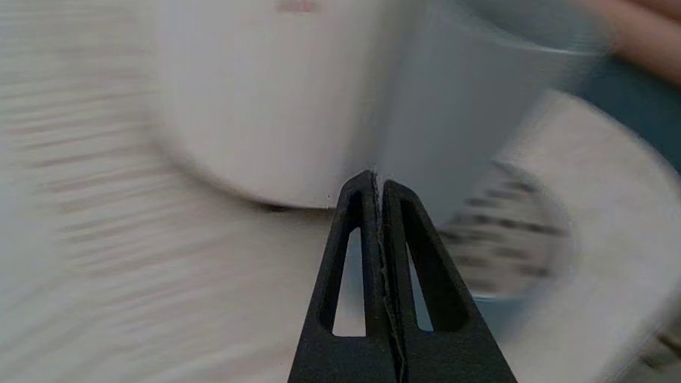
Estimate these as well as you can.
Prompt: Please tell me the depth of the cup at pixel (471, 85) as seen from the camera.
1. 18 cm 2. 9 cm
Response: 1. 18 cm

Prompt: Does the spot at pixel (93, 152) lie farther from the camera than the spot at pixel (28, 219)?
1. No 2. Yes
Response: 2. Yes

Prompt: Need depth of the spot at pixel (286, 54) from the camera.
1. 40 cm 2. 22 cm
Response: 2. 22 cm

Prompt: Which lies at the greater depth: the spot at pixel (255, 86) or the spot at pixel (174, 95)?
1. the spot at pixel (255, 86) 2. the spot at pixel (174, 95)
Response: 2. the spot at pixel (174, 95)

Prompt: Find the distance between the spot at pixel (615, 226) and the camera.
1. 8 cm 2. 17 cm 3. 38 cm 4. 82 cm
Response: 3. 38 cm

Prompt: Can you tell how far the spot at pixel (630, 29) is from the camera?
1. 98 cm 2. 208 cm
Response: 1. 98 cm

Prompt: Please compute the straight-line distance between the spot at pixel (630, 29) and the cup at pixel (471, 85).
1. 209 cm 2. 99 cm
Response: 2. 99 cm

